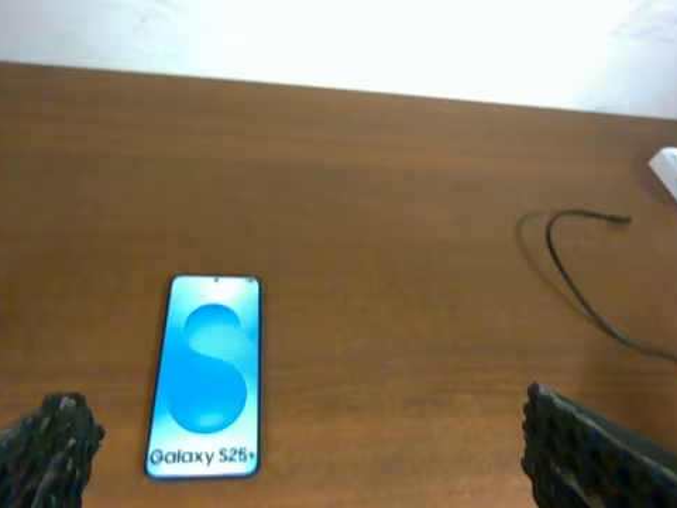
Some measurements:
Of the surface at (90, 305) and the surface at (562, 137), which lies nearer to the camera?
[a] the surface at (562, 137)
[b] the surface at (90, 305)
b
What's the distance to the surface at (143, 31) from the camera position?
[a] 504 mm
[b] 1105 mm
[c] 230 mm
a
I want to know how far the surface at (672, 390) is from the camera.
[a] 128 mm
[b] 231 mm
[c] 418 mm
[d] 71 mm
c
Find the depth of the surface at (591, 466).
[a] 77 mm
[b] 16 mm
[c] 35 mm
a
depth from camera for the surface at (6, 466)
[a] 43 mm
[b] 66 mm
b
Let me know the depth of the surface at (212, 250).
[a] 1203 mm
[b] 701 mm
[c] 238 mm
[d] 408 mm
d
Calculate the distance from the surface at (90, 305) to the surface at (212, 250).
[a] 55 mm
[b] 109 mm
b
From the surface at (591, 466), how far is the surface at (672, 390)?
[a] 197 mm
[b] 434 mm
b
